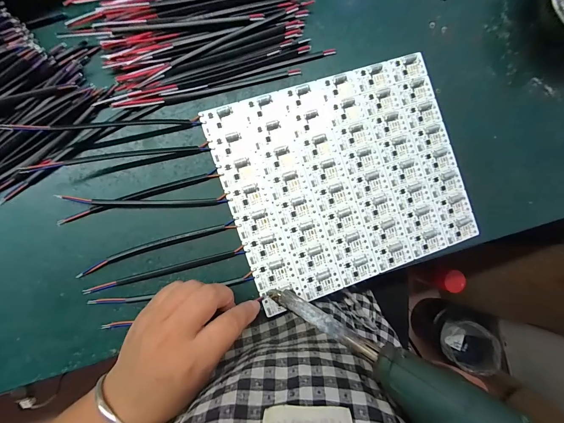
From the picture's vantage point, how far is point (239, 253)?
0.845ft

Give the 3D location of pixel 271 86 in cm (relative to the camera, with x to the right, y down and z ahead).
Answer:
(-1.1, -12.3, 26.7)

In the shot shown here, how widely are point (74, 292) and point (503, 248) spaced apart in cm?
100.9

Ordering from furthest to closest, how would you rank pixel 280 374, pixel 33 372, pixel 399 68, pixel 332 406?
1. pixel 399 68
2. pixel 33 372
3. pixel 280 374
4. pixel 332 406

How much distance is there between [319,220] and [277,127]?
0.10 metres

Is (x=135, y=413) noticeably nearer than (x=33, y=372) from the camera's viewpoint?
Yes

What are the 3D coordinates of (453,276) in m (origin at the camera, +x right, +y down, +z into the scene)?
(0.461, 0.176, 0.730)

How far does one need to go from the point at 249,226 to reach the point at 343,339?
126 mm

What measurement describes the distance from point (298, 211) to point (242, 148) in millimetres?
80

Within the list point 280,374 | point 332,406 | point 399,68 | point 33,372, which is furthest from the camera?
point 399,68

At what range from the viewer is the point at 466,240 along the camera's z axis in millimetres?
290

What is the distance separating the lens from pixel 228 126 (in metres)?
0.26

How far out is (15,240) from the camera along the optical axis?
9.28 inches

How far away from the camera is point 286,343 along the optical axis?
10.21 inches

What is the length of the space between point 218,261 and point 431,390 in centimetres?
18.7

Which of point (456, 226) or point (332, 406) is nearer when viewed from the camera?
point (332, 406)

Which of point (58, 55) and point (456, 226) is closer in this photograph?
point (58, 55)

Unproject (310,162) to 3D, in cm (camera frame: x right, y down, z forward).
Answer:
(2.8, -4.8, 26.9)

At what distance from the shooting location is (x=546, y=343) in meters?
0.80

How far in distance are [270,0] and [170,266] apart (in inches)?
10.33

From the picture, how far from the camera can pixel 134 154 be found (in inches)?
9.75

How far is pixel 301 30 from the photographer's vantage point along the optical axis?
10.63 inches

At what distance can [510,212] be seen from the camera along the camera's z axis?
0.996ft
